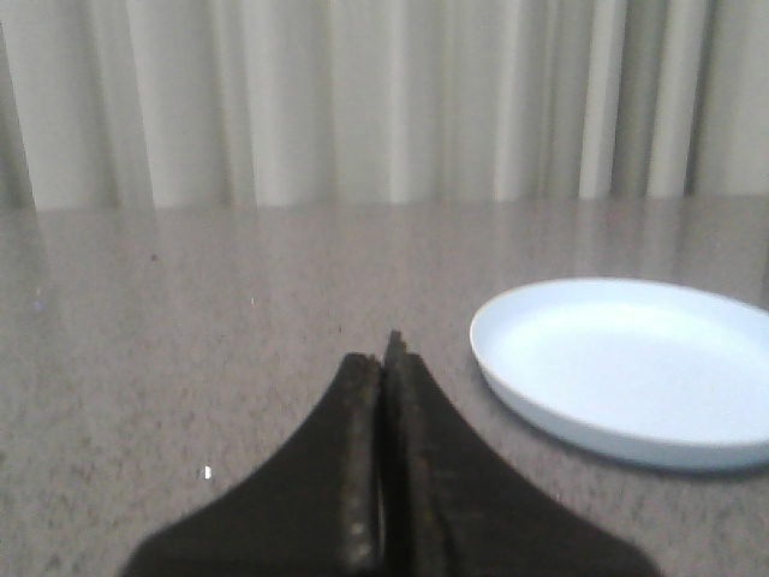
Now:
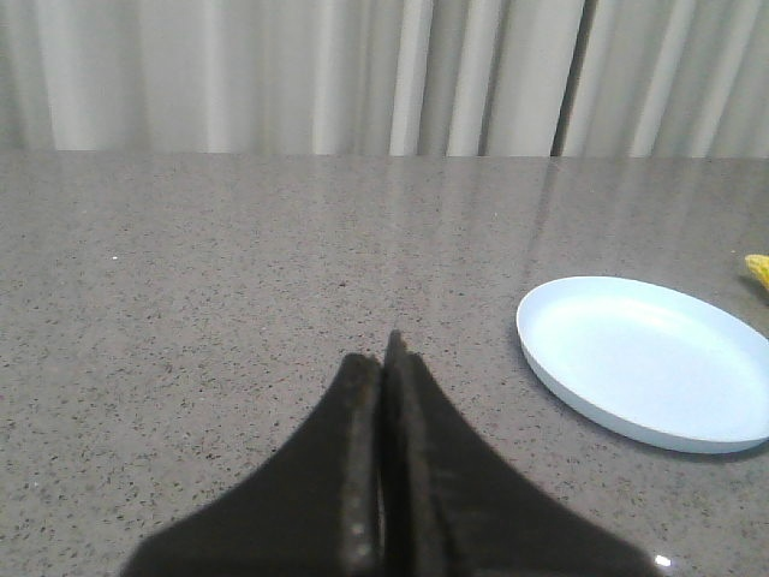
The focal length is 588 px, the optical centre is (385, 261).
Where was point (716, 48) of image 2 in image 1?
out of view
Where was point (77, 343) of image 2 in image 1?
[260, 346]
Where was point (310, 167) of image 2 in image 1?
[491, 213]
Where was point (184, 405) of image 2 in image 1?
hidden
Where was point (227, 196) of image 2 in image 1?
[408, 236]
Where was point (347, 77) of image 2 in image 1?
[530, 123]
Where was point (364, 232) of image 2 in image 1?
[555, 263]
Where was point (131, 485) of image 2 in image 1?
hidden
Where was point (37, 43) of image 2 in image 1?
[247, 112]
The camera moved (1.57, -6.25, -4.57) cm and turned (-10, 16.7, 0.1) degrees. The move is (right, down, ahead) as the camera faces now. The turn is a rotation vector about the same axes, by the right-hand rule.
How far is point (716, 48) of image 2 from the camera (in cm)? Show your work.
In image 1: out of view, so can't triangulate
Depth by eye ≈ 83.6 cm
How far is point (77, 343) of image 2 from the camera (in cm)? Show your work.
In image 1: (260, 346)
Lens distortion: small
Corrected for the turn = (260, 346) rotated by (10, -16.7, -0.1) degrees = (65, 246)
Disparity in y = 246 - 343 = -97 px
Pixels from centre = 246 - 261 = -15 px
Depth = (focal length × move down - pixels from centre × move ahead) / disparity = (588 × (-6.25) - (-15) × (-4.57)) / (-97) = (-3675 - 68.55) / (-97) = -3743.55 / (-97) = 38.6 cm
